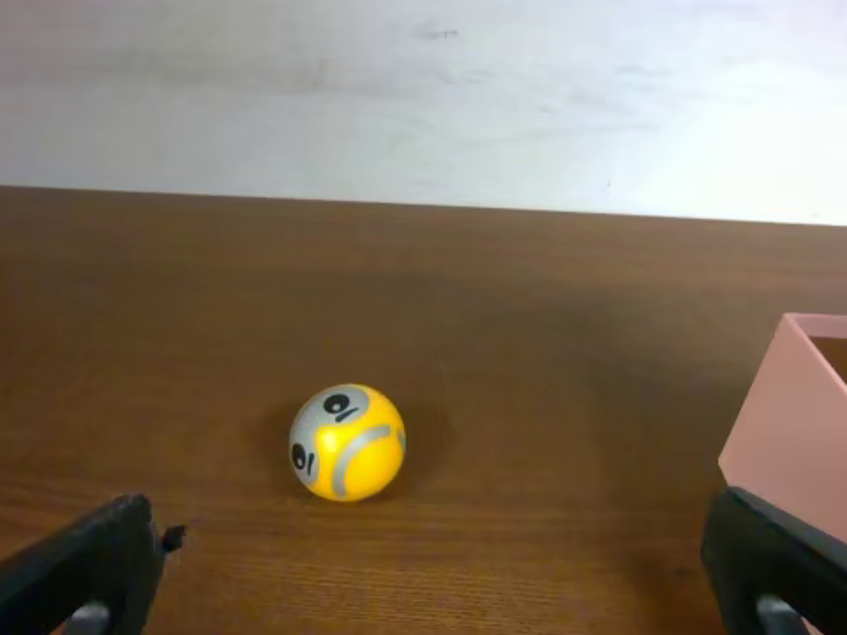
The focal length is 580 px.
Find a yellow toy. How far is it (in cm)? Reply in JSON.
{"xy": [348, 431], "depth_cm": 27.4}
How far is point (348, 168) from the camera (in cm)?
60.5
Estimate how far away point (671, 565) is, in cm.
27.2
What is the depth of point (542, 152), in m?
0.584
